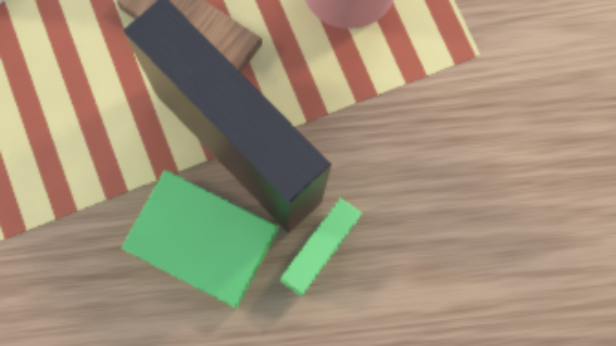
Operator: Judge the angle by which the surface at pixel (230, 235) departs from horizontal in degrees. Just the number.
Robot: 0
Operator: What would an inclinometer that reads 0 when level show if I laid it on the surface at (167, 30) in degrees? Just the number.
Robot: 0
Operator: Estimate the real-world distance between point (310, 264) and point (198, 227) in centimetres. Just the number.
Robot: 8.0
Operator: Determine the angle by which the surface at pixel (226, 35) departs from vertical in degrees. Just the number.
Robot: 90
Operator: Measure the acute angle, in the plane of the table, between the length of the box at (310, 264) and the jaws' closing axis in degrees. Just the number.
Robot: 54
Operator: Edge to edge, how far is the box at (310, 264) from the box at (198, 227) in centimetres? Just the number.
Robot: 1.8
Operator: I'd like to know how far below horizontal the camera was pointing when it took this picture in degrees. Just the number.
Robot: 76
